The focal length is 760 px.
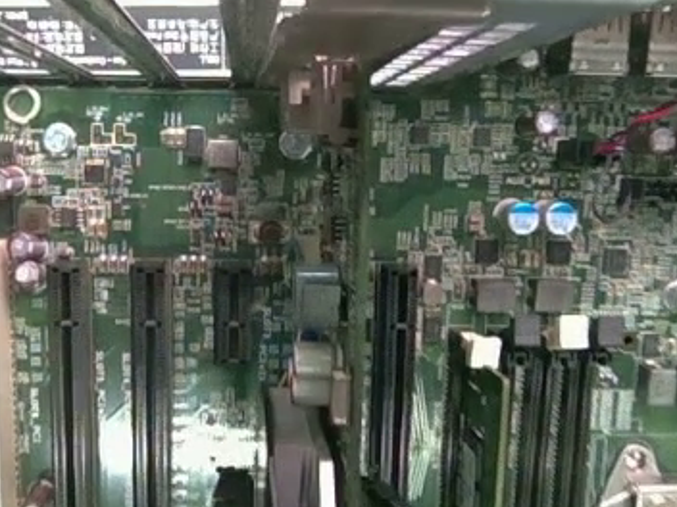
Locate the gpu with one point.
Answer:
(300,429)

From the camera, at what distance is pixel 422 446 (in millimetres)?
201

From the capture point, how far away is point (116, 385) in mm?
190

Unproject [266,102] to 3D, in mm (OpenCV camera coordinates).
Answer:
(-18, -37, 187)

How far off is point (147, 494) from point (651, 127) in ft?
0.519

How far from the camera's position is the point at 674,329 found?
0.206 metres

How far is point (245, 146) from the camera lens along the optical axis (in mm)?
188

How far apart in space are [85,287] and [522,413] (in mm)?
117

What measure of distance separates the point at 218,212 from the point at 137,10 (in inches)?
3.68

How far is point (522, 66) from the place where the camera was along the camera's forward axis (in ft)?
0.601

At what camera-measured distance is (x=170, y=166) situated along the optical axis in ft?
0.610

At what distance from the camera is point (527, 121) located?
194 millimetres

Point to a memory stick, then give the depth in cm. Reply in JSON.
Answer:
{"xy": [477, 450], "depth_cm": 18.3}

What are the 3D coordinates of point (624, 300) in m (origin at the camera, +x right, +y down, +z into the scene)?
(0.074, 0.012, 0.204)

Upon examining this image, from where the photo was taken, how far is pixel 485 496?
0.181m

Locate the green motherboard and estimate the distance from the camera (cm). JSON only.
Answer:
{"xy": [154, 183], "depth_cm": 18.6}

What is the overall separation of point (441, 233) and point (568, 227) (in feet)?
0.100
